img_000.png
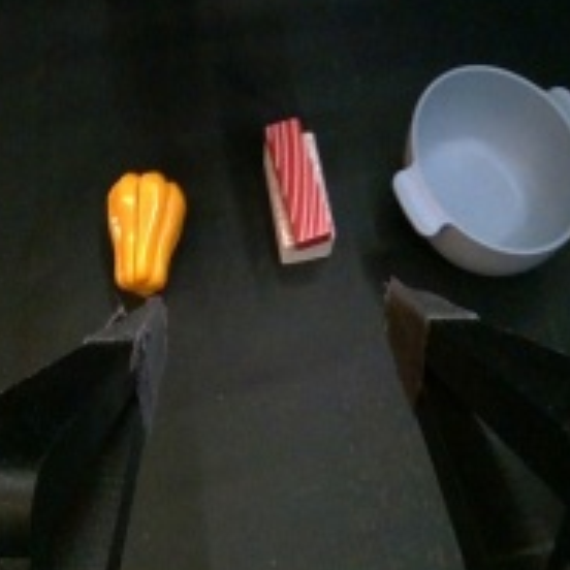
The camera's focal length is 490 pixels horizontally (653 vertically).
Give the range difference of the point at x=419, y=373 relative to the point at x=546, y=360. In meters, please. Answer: 0.031
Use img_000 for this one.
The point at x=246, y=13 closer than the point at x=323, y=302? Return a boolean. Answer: false
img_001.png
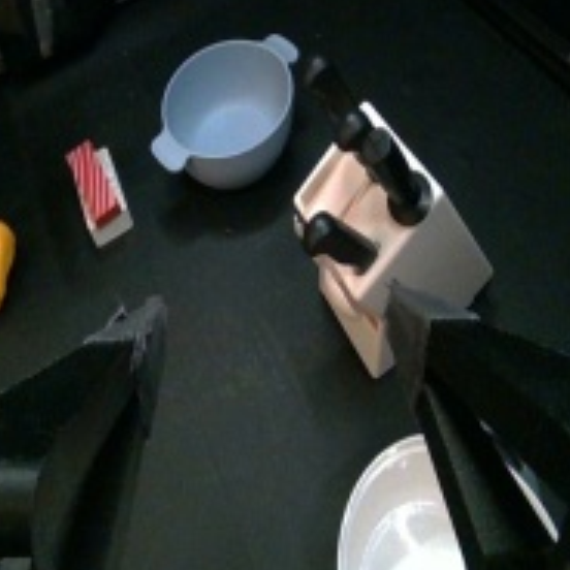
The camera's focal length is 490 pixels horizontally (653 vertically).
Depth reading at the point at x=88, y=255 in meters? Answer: 0.427
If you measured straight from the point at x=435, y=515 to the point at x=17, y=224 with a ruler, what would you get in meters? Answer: 0.408
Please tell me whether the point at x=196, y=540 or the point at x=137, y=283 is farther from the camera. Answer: point at x=137, y=283
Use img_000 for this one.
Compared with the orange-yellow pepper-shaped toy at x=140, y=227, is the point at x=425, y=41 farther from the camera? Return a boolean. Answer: true
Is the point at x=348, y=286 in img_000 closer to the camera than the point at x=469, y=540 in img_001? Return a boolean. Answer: false
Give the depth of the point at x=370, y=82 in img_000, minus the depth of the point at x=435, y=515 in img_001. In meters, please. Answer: 0.103
